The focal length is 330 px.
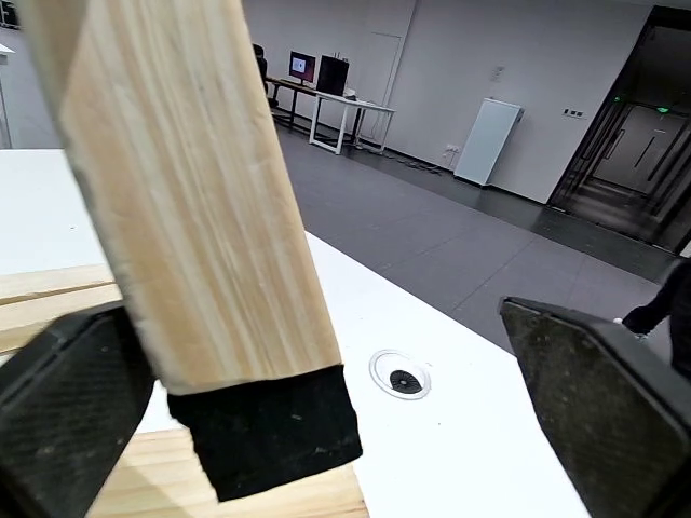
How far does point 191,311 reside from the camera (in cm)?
7.2

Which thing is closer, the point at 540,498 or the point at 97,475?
the point at 97,475

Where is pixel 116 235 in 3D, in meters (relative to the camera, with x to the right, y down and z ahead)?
(-0.047, -0.009, 0.068)

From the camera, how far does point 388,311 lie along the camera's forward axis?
1.257 ft

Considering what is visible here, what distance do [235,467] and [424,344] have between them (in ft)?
0.957

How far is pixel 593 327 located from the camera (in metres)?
0.064

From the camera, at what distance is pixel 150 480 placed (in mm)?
164

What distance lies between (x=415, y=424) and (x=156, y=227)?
246mm

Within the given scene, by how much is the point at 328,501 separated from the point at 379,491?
4.2 centimetres

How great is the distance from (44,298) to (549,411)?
1.144 ft

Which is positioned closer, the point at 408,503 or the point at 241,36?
the point at 241,36

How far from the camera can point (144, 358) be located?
7.6cm

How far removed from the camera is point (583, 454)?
0.063 m

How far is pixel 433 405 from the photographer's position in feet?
0.914

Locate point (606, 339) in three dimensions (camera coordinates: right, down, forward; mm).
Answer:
(49, 11, 61)

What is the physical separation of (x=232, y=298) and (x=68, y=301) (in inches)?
11.12

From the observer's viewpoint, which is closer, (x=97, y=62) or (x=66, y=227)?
(x=97, y=62)

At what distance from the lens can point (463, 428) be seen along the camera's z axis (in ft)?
0.869

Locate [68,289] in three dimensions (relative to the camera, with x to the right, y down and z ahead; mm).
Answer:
(-233, 9, 278)

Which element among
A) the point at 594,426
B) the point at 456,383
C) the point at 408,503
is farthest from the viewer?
the point at 456,383

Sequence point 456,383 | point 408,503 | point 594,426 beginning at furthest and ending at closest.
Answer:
point 456,383 > point 408,503 > point 594,426

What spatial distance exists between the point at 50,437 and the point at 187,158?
5.5 centimetres

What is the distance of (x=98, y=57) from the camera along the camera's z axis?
0.200 ft
